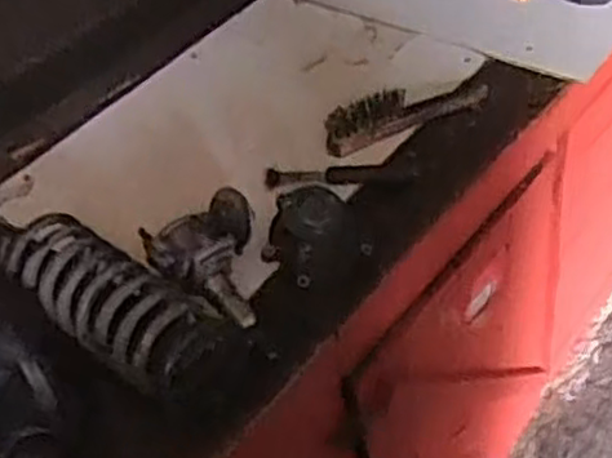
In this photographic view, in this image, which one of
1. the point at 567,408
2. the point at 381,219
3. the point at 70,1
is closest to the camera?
the point at 381,219

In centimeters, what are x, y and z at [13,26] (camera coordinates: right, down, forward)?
(-33.0, -23.2, 105.9)

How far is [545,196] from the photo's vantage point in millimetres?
1145

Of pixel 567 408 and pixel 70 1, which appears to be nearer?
pixel 70 1

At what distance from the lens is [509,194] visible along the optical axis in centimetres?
103.8

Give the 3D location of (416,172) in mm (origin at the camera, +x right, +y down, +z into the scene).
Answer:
(122, -63, 972)

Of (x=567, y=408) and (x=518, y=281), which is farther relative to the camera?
(x=567, y=408)

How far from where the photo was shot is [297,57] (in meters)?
1.157

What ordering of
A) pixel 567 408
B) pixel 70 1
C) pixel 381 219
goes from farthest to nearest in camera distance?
pixel 567 408, pixel 70 1, pixel 381 219

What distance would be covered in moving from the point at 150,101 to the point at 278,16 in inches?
9.43

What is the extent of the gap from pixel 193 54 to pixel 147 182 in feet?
0.665

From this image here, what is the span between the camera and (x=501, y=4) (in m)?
1.196

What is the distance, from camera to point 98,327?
32.09 inches

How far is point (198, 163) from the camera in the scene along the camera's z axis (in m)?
1.057

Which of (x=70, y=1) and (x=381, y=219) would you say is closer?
(x=381, y=219)

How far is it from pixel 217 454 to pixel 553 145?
0.573 meters

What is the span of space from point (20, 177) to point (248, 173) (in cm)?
25.2

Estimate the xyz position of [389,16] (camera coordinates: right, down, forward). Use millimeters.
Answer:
(116, -296, 1221)

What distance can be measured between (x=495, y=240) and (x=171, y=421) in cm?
44.4

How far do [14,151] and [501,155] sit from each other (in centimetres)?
55.9

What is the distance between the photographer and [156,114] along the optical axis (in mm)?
1087

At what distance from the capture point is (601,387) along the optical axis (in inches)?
58.69

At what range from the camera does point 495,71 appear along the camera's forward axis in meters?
1.078
